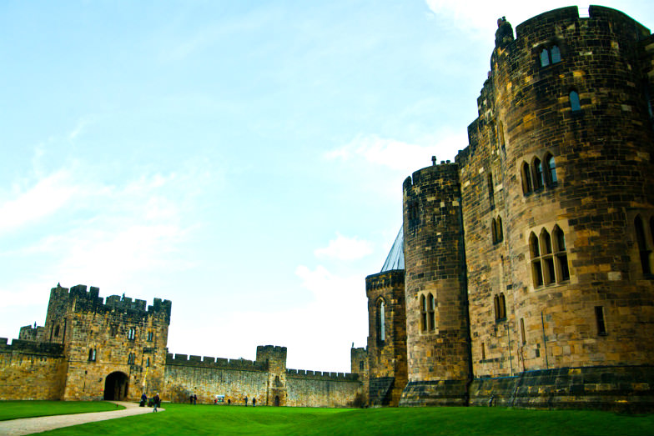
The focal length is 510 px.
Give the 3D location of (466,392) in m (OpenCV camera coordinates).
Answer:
(6.21, 7.75, 22.66)

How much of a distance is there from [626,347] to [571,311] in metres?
1.59

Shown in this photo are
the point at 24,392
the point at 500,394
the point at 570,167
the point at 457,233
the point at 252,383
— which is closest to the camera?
the point at 570,167

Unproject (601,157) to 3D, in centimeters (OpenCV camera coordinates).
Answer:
(818, -179, 1522)

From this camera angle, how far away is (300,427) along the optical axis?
62.4ft

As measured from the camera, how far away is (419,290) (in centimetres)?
2561

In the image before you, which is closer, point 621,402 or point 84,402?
point 621,402

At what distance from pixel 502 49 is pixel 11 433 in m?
20.8

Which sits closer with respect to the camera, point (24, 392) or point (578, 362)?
point (578, 362)

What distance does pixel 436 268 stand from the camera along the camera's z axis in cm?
2512

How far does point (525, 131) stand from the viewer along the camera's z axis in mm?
16953

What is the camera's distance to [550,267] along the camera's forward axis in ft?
51.2

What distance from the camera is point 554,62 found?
1686 cm

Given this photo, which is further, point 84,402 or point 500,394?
point 84,402

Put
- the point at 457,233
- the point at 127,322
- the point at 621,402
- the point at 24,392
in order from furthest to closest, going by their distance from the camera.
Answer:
the point at 127,322 → the point at 24,392 → the point at 457,233 → the point at 621,402

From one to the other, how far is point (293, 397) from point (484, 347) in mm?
35657

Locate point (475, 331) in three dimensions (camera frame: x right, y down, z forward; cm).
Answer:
(664, 509, 2286)

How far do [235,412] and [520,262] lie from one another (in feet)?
66.8

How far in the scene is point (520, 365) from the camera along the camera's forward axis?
1741 cm

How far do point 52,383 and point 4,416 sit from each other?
16646 millimetres

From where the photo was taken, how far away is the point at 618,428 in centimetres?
1081

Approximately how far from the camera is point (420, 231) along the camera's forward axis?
2631 centimetres

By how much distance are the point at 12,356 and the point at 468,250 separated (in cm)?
3168
